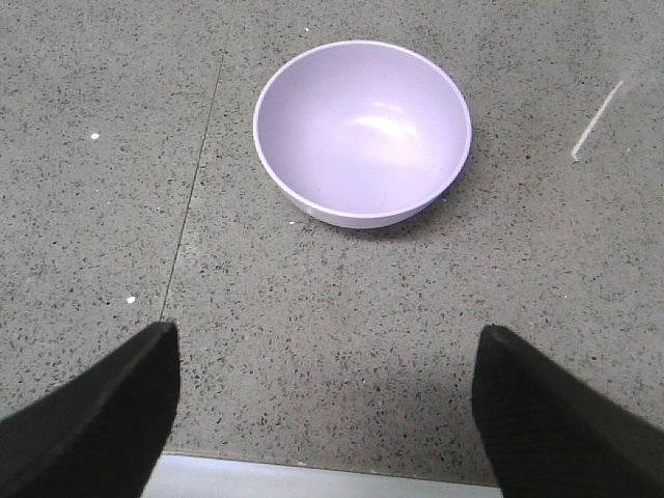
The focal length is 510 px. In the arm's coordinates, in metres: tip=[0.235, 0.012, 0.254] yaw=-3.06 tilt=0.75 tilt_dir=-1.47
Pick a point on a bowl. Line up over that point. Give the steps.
Bowl: pixel (364, 131)
Spot straight below the gripper: (331, 407)
Error right in the picture: about 0.022 m
Error up in the picture: about 0.185 m
Picture right, in the arm's axes = (cos(yaw), sin(yaw)) = (cos(-3.06), sin(-3.06)) = (-0.997, -0.082)
Picture up, in the arm's axes = (-sin(yaw), cos(yaw)) = (0.082, -0.997)
Move = error right * picture right + error up * picture up = 0.022 * (-0.997, -0.082) + 0.185 * (0.082, -0.997) = (-0.007, -0.186) m
Target = tip + move = (0.235, 0.012) + (-0.007, -0.186) = (0.228, -0.174) m
Length of the move = sqrt((-0.007)^2 + (-0.186)^2) = 0.186 m
Already lined up (within 0.02 m)? 0.186 >= 0.02, so no
